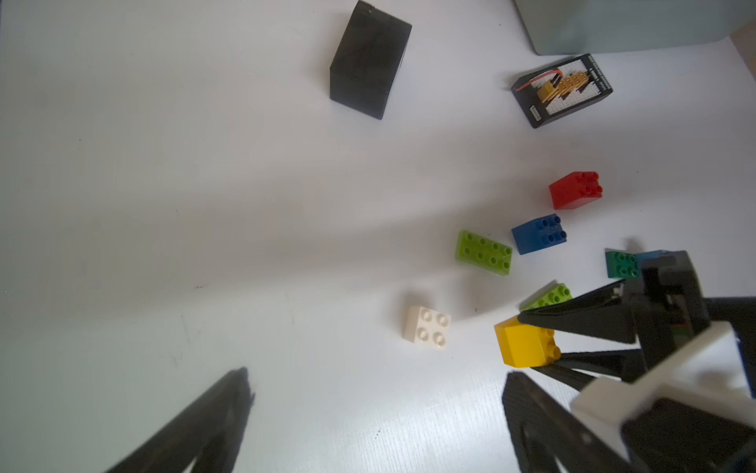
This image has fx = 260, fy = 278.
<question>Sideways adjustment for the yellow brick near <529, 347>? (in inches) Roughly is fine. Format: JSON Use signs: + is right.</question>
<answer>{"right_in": 5}</answer>
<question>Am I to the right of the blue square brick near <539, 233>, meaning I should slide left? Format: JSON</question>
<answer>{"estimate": false}</answer>
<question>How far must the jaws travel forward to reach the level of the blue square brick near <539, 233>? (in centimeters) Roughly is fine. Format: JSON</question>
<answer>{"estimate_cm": 19}</answer>
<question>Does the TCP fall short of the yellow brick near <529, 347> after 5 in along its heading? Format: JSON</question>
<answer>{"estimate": false}</answer>
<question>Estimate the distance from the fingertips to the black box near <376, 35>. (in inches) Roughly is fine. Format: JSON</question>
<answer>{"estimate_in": 13}</answer>
